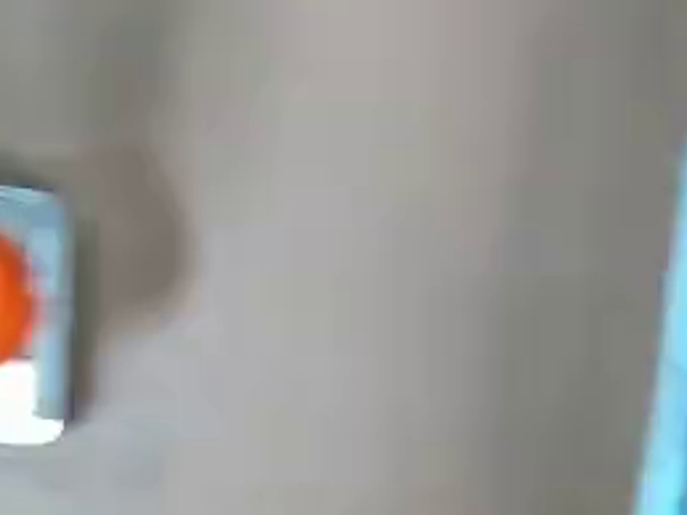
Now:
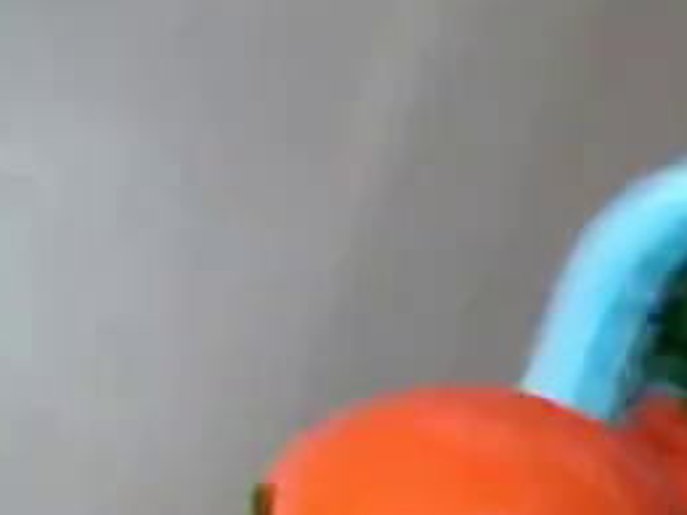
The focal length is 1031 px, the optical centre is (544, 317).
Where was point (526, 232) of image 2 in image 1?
[632, 162]
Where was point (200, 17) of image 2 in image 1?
[356, 63]
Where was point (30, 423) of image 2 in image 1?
[298, 390]
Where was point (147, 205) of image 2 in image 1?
[348, 210]
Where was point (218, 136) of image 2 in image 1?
[390, 147]
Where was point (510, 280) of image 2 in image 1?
[628, 200]
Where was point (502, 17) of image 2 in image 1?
[579, 9]
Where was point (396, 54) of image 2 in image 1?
[507, 55]
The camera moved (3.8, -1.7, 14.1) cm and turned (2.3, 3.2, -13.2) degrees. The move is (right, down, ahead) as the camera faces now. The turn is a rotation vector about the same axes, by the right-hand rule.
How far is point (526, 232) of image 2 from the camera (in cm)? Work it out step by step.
In image 1: (632, 162)
Lens distortion: small
With the camera's turn undone = (632, 162) rotated by (-2.3, -3.2, 13.2) degrees = (602, 222)
Shift in x = 602 - 526 = 76 px
Pixels from centre = 602 - 544 = 58 px
Depth = (focal length * move right - pixels from centre * move ahead) / shift = (1031 * 3.8 - 58 * 14.1) / 76 = (3917.8 - 817.8) / 76 = 3100 / 76 = 40.8 cm
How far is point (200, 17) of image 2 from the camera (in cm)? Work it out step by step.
In image 1: (356, 63)
Lens distortion: small
With the camera's turn undone = (356, 63) rotated by (-2.3, -3.2, 13.2) degrees = (357, 61)
Shift in x = 357 - 200 = 157 px
Pixels from centre = 357 - 544 = -187 px
Depth = (focal length * move right - pixels from centre * move ahead) / shift = (1031 * 3.8 - (-187) * 14.1) / 157 = (3917.8 - (-2636.7)) / 157 = 6554.5 / 157 = 41.7 cm
